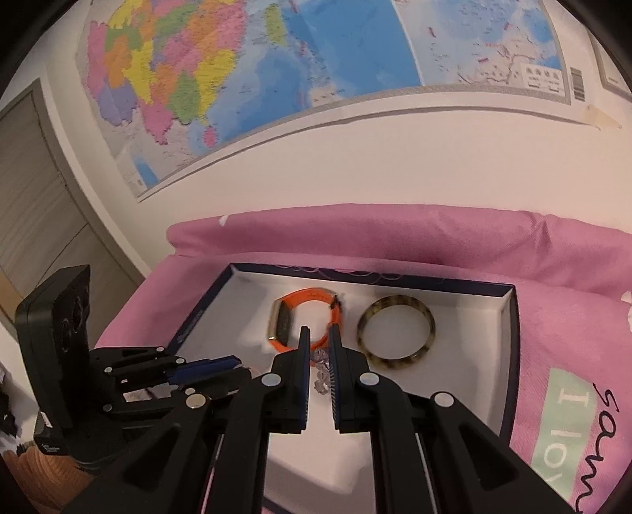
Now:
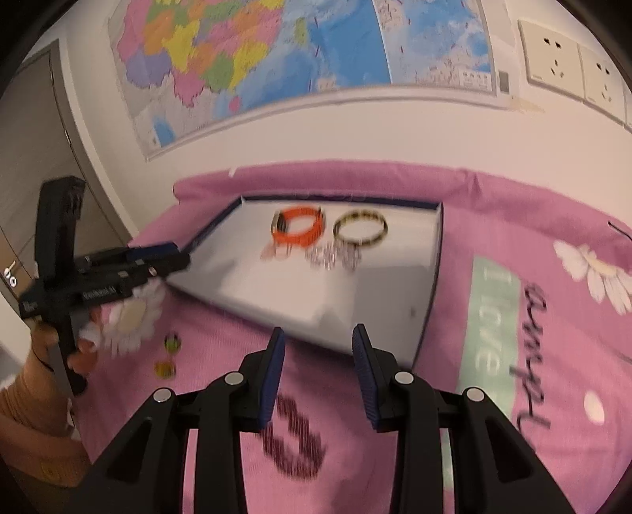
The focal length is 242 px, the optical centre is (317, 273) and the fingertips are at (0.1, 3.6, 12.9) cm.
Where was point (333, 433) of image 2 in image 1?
out of view
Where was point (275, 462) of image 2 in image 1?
out of view
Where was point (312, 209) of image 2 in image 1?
[325, 295]
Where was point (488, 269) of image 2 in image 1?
[565, 391]
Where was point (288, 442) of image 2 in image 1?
out of view
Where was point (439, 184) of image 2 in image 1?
[499, 238]
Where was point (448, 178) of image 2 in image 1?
[510, 228]
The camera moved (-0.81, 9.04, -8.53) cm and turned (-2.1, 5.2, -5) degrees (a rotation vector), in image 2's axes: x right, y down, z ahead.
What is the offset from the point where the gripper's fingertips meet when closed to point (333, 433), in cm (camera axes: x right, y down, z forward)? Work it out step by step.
Match in image 1: out of view, so can't triangulate
Depth ≈ 13.4 cm
Right of the camera ≈ 1.1 cm
Down from the camera ≈ 10.5 cm
From the fingertips = (right, down, depth) − fingertips = (1.1, 10.5, 13.4) − (0.1, 3.6, 12.9) = (1.0, 6.9, 0.5) cm
Is that point where the fingertips would close? no
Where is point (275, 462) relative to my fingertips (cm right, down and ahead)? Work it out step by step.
Match in image 1: out of view, so can't triangulate
Depth ≈ 12.5 cm
Right of the camera ≈ -2.8 cm
Down from the camera ≈ 12.6 cm
From the fingertips = (right, down, depth) − fingertips = (-2.8, 12.6, 12.5) − (0.1, 3.6, 12.9) = (-2.9, 9.0, -0.4) cm
Is that point where the fingertips would close? no
